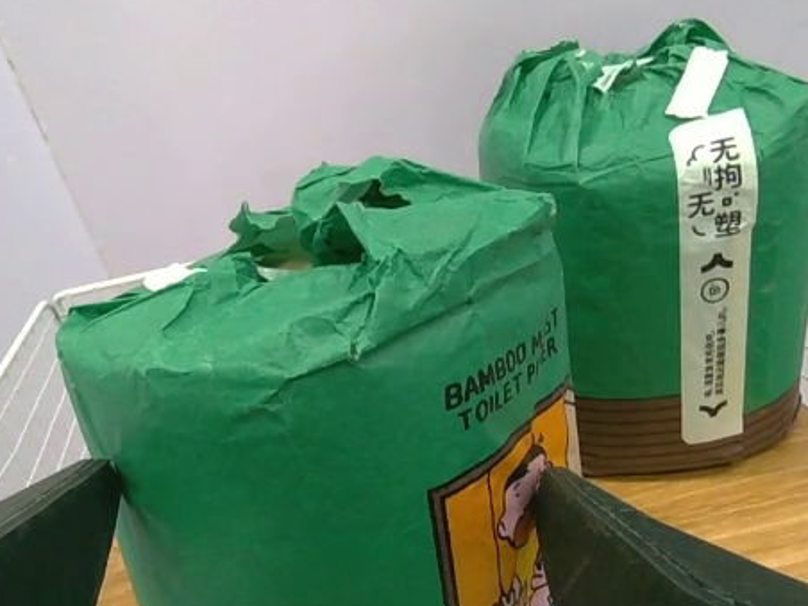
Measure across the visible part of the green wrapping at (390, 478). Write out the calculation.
Physical size ~ 9.2 cm
Endpoints: (125, 503), (574, 462)
Apparent size = sqrt((574 - 125)**2 + (503 - 462)**2) = 451 px
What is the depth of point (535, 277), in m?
0.13
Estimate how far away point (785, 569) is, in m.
0.20
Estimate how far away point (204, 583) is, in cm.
13.4
